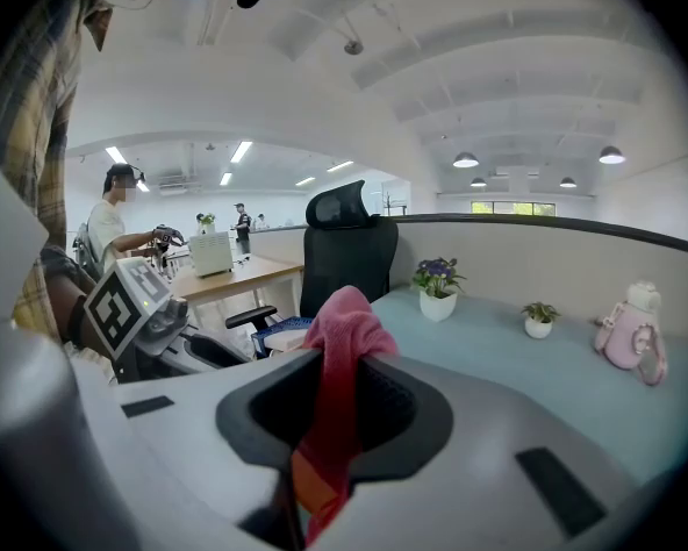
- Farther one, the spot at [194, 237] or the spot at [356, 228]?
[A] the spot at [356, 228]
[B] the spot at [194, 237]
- B
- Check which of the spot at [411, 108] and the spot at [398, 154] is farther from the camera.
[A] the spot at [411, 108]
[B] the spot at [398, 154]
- B
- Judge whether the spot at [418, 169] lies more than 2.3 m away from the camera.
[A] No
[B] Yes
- B
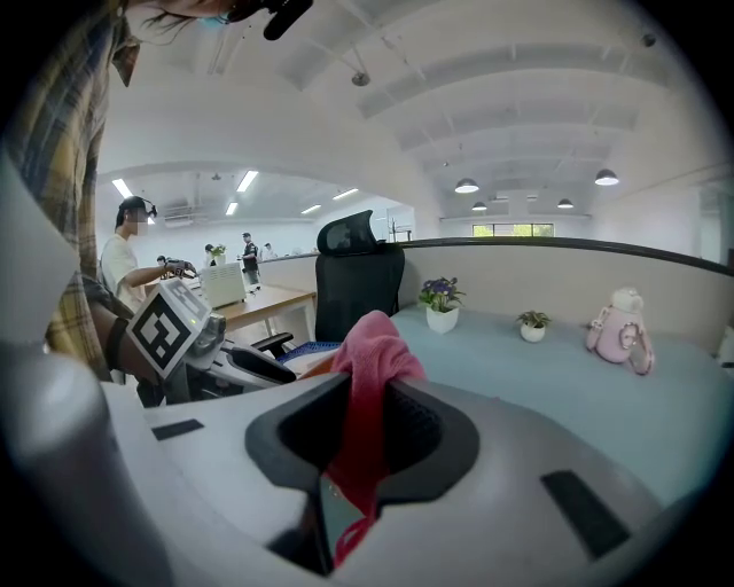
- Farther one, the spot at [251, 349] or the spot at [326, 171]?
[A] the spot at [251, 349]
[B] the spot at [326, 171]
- B
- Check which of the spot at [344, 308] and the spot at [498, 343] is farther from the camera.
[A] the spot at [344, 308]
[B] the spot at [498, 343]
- A
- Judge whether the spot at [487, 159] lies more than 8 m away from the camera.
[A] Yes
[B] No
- B
